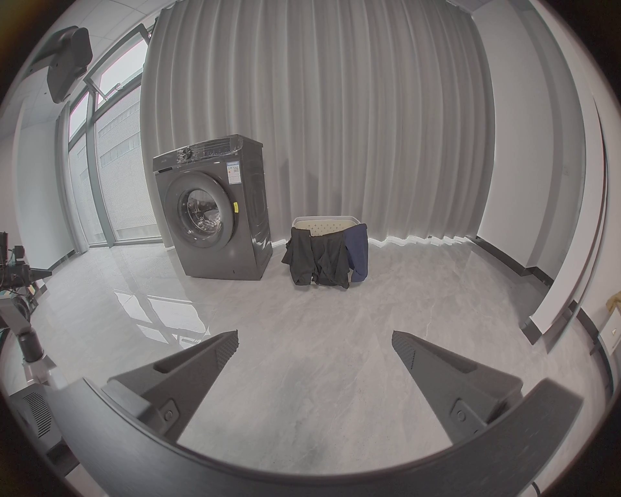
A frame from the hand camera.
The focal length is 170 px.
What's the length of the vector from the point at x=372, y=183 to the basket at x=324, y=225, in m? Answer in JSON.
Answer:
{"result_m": 0.587}
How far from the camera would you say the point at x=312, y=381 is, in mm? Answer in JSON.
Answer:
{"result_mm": 504}
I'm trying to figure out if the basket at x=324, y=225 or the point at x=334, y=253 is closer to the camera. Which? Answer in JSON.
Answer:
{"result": "point at x=334, y=253"}
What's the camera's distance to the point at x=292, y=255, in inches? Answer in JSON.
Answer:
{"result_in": 34.1}
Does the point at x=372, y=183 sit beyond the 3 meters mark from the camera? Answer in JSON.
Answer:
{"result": false}
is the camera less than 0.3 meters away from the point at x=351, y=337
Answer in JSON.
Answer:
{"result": false}
